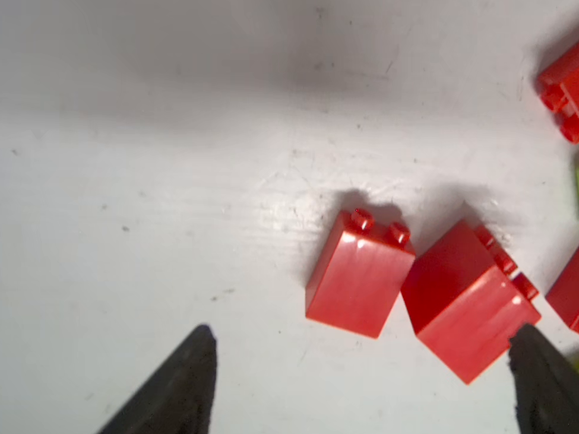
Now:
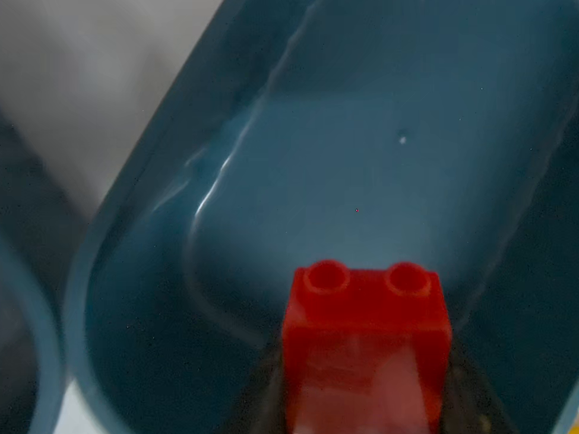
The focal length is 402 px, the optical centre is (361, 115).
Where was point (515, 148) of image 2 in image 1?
out of view
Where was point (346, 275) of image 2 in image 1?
moved
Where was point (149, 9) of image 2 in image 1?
out of view
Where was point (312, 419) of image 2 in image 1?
moved
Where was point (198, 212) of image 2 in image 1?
out of view
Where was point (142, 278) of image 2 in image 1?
out of view
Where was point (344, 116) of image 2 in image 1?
out of view
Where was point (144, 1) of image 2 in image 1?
out of view
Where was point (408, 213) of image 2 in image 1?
out of view
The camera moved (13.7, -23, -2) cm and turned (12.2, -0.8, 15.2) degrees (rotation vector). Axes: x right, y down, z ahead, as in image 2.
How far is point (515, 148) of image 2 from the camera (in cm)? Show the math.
In image 1: out of view, so can't triangulate
Depth ≈ 19.9 cm
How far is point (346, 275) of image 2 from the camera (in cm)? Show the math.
In image 1: it moved, so can't triangulate
Depth ≈ 7.9 cm
